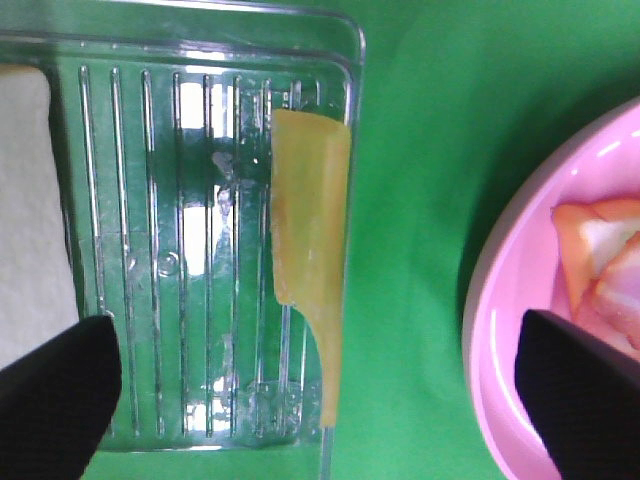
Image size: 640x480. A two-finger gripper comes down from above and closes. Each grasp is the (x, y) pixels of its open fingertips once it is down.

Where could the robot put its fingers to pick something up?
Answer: [[268, 307], [358, 301]]

